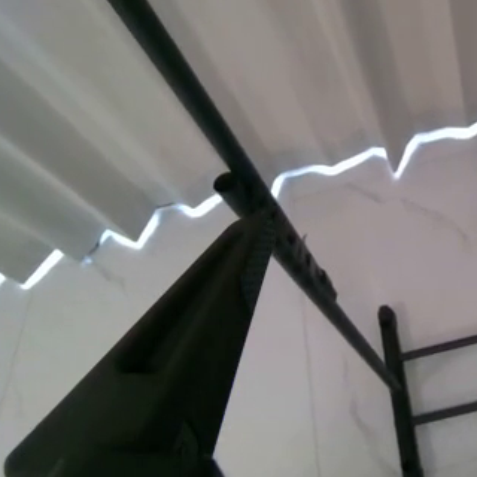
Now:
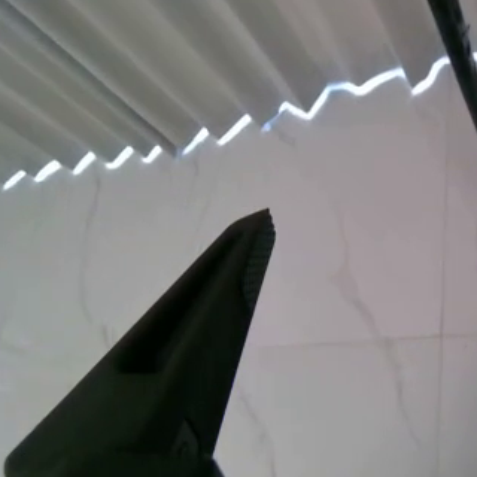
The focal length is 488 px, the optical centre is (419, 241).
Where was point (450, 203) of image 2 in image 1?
[311, 338]
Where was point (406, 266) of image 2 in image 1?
[270, 419]
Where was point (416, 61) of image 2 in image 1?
hidden
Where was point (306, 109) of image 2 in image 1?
[133, 238]
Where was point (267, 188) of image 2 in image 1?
[92, 341]
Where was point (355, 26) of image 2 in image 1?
[181, 152]
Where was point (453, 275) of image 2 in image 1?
[324, 422]
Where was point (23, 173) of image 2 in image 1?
out of view
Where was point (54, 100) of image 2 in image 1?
out of view
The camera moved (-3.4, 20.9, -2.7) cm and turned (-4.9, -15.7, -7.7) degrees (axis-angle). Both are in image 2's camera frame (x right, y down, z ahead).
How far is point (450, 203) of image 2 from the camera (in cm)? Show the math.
Match in image 1: (311, 338)
Lens distortion: small
With the camera's turn undone = (311, 338) rotated by (4.9, 15.7, 7.7) degrees = (438, 287)
Disparity in y = 287 - 203 = 84 px
Pixels from centre = 287 - 241 = 46 px
Depth = (focal length * move down - pixels from centre * move ahead) / disparity = (488 * 20.9 - 46 * (-2.7)) / 84 = (10199.2 - (-124.2)) / 84 = 10323.4 / 84 = 122.9 cm
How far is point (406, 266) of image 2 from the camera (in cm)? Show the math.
Match in image 1: (270, 419)
Lens distortion: small
With the camera's turn undone = (270, 419) rotated by (4.9, 15.7, 7.7) degrees = (392, 354)
Disparity in y = 354 - 266 = 88 px
Pixels from centre = 354 - 241 = 113 px
Depth = (focal length * move down - pixels from centre * move ahead) / disparity = (488 * 20.9 - 113 * (-2.7)) / 88 = (10199.2 - (-305.1)) / 88 = 10504.3 / 88 = 119.4 cm
